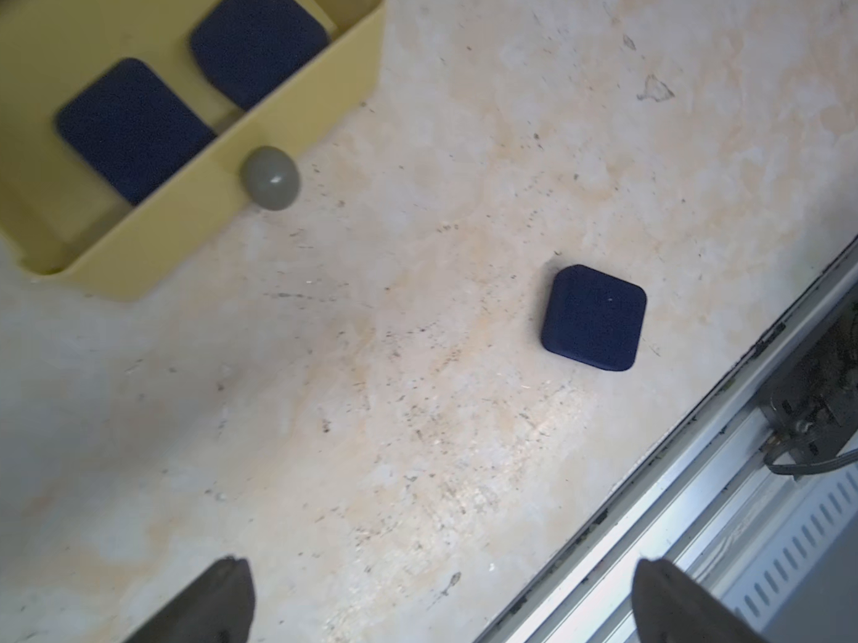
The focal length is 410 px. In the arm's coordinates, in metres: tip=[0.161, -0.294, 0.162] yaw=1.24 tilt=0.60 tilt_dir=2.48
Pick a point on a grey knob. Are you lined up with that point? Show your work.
Grey knob: at (269, 174)
Going straight down, the gripper lands at: (371, 454)
Gap right in the picture ≈ -0.054 m
Gap up in the picture ≈ 0.134 m
Picture right, in the arm's axes = (cos(yaw), sin(yaw)) = (cos(1.24), sin(1.24)) = (0.325, 0.946)
Picture up, in the arm's axes = (-sin(yaw), cos(yaw)) = (-0.946, 0.325)
Move = gap right × picture right + gap up × picture up = -0.054 × (0.325, 0.946) + 0.134 × (-0.946, 0.325) = (-0.144, -0.008) m
New position = tip + move = (0.161, -0.294) + (-0.144, -0.008) = (0.017, -0.302) m
Distance to move = √((-0.144)² + (-0.008)²) = 0.144 m
Lined up (within 0.02 m)? 0.144 ≥ 0.02, so no
